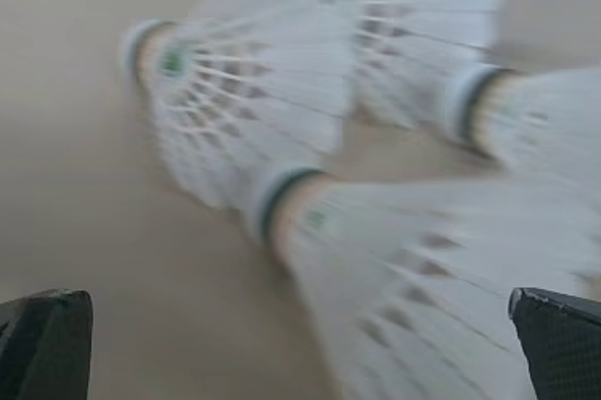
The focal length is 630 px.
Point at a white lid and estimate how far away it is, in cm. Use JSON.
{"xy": [458, 89], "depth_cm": 19.4}
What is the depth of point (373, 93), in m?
0.21
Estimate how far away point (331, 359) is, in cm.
13.0
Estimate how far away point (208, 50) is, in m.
0.19
